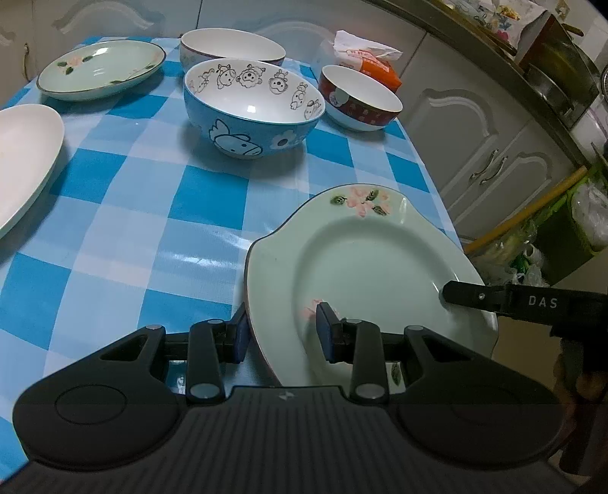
From the viewpoint of this photo, the spot at pixel (221, 273) is 17.2 centimetres away.
The spot at pixel (79, 300) appears at a camera distance of 12.9 centimetres.
The spot at pixel (194, 289) appears at a camera distance of 16.1 centimetres.
Compared with the spot at pixel (100, 226), the spot at pixel (215, 189) is farther from the lens by 4.9 centimetres.
